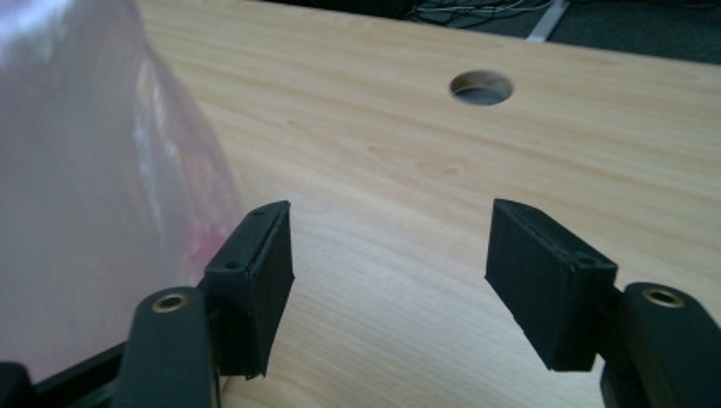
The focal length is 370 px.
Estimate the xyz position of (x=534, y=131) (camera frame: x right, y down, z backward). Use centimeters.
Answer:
(12.5, -5.1, -26.3)

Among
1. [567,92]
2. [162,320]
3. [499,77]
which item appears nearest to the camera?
[162,320]

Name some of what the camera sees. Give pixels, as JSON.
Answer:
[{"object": "pink bag", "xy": [94, 186]}]

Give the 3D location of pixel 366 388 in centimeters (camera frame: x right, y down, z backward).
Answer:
(0.3, 8.5, -17.0)

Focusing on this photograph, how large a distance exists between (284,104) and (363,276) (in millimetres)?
180

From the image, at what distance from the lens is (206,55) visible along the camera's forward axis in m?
0.392

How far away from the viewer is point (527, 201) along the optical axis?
226mm

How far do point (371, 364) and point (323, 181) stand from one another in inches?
4.95

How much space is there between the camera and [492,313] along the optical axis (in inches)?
7.28

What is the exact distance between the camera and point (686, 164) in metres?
0.231

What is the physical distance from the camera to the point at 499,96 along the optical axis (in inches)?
11.63

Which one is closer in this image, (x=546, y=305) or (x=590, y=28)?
(x=546, y=305)

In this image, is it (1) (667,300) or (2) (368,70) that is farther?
(2) (368,70)

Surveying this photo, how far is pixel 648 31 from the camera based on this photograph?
148.8cm

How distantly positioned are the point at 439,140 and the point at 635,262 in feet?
0.455

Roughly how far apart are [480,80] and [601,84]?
92 millimetres

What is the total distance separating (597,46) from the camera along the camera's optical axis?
1461 mm

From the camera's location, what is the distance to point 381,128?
0.284 meters
